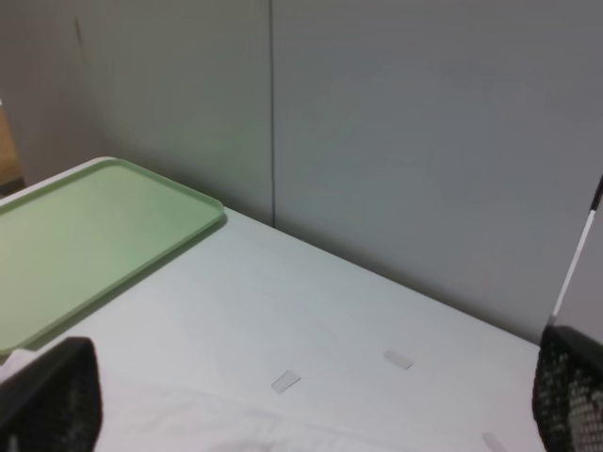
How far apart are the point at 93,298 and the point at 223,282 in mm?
146

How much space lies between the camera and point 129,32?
2.447 feet

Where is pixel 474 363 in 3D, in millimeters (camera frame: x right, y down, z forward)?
(183, 140, 597)

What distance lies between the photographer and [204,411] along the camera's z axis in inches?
20.84

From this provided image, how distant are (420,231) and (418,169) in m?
0.078

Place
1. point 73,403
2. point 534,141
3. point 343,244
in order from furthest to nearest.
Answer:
point 343,244 → point 534,141 → point 73,403

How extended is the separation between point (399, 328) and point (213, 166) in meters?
0.343

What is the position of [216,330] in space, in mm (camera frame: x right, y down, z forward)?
(-90, 108, 616)

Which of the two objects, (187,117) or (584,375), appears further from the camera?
(187,117)

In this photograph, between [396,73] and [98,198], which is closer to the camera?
[396,73]

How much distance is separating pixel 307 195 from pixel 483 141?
0.791 feet

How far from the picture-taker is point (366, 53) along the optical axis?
1.853ft

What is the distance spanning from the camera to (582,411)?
0.104 meters

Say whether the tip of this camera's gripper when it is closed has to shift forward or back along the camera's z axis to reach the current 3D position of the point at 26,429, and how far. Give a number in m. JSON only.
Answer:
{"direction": "back", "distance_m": 0.033}

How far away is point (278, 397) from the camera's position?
21.52 inches

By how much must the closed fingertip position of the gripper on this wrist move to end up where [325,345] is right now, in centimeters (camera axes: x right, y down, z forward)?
(2.3, 9.2, 48.6)

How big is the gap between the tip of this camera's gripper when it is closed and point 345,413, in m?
0.441

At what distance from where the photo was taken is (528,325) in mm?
630

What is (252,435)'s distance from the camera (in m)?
0.510

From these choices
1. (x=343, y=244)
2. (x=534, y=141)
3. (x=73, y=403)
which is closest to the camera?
(x=73, y=403)

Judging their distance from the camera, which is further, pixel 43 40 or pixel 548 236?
pixel 43 40

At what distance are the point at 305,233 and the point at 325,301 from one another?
0.122 metres

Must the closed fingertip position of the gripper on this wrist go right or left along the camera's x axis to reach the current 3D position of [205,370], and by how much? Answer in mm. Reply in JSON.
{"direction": "left", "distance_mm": 98}

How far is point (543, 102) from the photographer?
498 millimetres

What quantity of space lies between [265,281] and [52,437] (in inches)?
23.44

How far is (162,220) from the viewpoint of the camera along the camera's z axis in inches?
30.46

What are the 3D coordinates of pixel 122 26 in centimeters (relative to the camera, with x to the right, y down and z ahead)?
(-23.0, -26.5, 74.6)
